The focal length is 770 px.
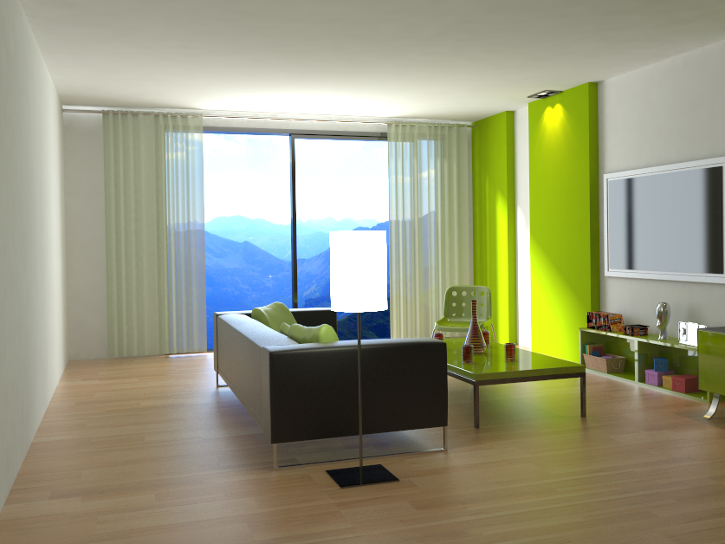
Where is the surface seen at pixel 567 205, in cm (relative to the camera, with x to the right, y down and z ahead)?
(200, -64, 740)

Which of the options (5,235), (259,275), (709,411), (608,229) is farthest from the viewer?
(259,275)

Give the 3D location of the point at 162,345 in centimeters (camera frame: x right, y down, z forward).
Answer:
(-213, 78, 827)

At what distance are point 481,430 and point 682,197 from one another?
2652 millimetres

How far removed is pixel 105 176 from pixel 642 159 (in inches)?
209

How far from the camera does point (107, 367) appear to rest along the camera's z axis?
759 cm

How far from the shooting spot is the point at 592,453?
13.9ft

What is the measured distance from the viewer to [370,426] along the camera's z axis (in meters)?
4.19

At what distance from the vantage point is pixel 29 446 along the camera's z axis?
15.1 feet

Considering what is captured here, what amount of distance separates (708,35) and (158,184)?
547cm

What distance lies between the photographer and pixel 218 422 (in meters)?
5.18

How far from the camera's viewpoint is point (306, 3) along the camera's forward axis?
4609mm

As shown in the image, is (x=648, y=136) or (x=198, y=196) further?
(x=198, y=196)

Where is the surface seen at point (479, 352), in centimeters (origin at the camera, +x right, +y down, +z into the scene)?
(86, 60, 565)

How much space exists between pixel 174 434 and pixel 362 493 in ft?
5.56

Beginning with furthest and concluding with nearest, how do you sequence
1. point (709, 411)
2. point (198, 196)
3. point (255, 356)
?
point (198, 196)
point (709, 411)
point (255, 356)

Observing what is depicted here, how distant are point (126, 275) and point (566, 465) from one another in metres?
5.53

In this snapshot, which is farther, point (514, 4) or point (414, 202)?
point (414, 202)

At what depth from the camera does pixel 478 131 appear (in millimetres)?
9201

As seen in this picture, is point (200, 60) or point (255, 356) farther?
point (200, 60)

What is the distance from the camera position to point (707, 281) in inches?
226

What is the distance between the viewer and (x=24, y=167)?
4.64 meters

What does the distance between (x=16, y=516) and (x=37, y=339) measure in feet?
6.39
